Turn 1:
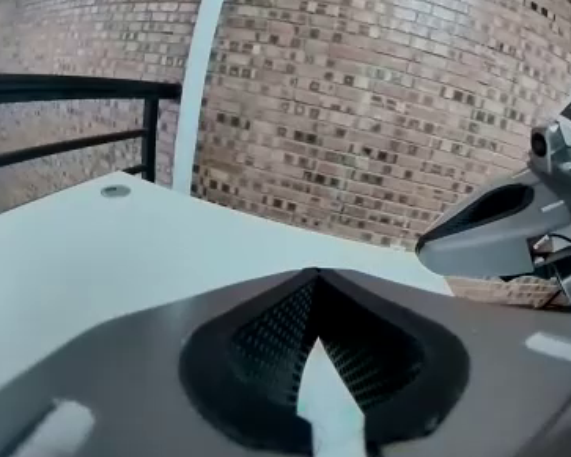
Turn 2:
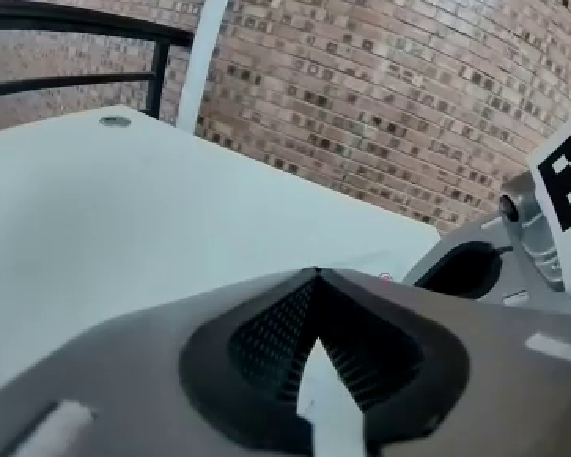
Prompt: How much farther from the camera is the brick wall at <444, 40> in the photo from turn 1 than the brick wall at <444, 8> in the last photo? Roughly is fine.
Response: 11 centimeters

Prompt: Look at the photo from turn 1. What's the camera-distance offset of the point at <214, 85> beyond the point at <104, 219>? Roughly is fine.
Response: roughly 62 centimeters

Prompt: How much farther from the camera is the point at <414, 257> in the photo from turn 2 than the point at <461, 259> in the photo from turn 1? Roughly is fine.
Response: 24 centimeters

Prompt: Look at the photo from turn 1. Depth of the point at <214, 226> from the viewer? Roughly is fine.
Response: roughly 48 centimeters

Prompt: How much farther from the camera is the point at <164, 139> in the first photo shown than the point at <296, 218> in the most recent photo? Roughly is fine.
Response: 84 centimeters

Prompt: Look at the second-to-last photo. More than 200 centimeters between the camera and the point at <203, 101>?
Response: no

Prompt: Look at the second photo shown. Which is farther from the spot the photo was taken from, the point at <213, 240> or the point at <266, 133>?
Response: the point at <266, 133>

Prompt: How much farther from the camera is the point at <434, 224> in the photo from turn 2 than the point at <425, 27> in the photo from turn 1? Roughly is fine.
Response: 46 centimeters

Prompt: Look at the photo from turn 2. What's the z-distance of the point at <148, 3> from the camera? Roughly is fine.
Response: roughly 85 centimeters

